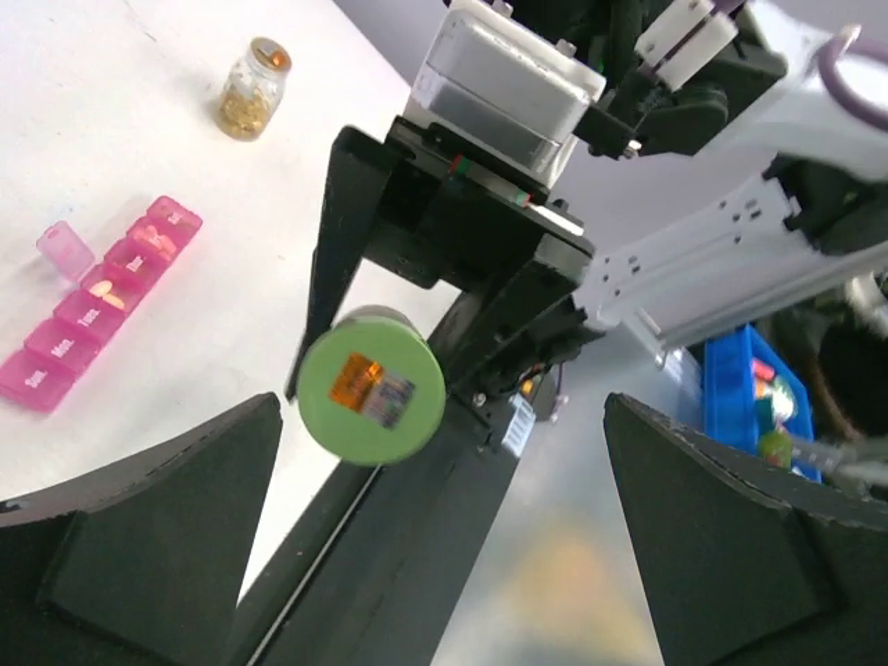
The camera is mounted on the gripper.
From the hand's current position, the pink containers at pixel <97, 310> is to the left.
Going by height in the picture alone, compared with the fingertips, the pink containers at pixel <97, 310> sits higher.
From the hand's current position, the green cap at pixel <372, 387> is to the left.
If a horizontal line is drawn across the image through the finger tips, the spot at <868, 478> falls below it.
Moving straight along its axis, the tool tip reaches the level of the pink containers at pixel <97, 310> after 18 cm.
